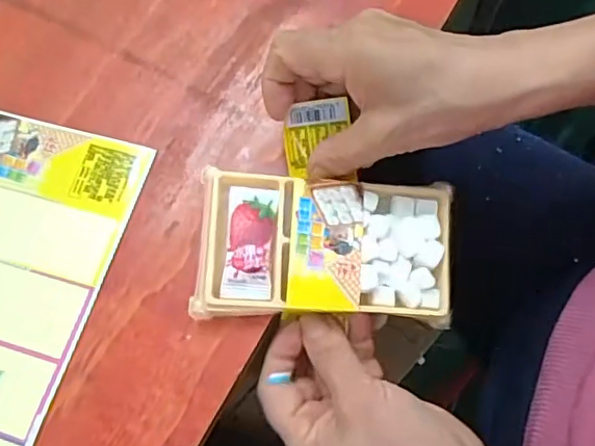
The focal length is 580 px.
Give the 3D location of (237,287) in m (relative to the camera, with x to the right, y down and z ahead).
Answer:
(-0.030, 0.033, 0.297)

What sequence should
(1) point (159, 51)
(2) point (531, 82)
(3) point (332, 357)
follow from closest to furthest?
(2) point (531, 82)
(3) point (332, 357)
(1) point (159, 51)

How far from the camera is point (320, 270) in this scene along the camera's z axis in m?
0.296

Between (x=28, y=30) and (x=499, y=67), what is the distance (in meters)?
0.287

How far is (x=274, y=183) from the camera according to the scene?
305mm

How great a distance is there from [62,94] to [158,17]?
7.6 centimetres

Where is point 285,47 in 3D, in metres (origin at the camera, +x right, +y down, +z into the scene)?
(-0.006, -0.085, 0.281)

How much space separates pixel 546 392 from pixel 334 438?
130 millimetres

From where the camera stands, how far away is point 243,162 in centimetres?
33.3

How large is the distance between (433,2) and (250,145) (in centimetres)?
14.6

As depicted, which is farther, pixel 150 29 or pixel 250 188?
pixel 150 29

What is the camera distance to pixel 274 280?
297mm

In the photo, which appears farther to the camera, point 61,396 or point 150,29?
point 150,29

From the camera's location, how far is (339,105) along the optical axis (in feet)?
1.022

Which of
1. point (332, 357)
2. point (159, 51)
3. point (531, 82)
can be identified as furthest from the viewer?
point (159, 51)

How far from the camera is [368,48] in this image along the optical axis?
268 millimetres

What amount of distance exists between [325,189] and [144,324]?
11.8 cm

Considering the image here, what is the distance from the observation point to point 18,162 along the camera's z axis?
34.1 centimetres

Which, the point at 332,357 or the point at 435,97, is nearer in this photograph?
the point at 435,97

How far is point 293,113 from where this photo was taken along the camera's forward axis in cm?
31.3

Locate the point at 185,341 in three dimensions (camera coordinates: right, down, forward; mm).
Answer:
(-57, 61, 301)

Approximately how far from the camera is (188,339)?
301 millimetres

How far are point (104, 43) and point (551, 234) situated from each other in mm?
314
